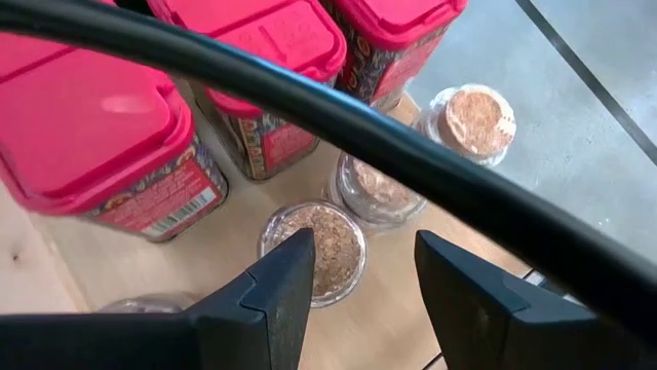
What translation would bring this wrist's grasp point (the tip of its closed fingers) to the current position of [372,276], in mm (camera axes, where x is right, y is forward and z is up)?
(9, 61, -28)

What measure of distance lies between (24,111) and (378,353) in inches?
6.34

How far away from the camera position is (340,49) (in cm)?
10.4

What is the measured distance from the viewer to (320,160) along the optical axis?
0.18 m

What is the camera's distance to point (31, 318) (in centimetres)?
3.5

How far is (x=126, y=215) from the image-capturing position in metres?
0.10

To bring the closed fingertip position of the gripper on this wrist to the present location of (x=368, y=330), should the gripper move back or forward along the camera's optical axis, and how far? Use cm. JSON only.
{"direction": "forward", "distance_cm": 5.4}

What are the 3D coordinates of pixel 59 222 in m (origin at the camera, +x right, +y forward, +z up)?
(-0.126, 0.151, -0.017)

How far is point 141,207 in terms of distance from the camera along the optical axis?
104 millimetres

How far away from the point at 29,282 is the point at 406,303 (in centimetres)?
30.3

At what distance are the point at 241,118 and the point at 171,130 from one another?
0.068 feet

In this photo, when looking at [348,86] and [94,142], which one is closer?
[94,142]

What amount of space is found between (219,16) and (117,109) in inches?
1.56

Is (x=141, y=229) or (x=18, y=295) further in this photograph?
(x=18, y=295)

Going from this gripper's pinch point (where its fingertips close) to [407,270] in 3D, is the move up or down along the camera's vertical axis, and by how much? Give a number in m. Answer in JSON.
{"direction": "down", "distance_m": 0.026}

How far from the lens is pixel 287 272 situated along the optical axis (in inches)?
2.91

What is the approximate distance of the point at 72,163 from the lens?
0.266ft

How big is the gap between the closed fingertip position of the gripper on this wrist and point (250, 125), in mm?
53

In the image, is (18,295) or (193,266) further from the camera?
(18,295)

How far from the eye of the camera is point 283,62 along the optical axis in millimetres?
98

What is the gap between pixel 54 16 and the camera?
0.140 feet

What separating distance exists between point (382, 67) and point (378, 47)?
0.01 meters

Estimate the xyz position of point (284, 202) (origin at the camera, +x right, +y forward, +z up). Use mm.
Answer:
(-25, 172, -9)

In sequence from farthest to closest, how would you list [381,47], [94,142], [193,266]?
[193,266]
[381,47]
[94,142]

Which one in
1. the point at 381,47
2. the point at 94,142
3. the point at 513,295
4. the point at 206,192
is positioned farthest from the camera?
the point at 206,192

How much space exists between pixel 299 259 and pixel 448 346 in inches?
1.70

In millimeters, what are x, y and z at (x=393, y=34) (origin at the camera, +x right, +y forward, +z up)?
(20, 111, 51)
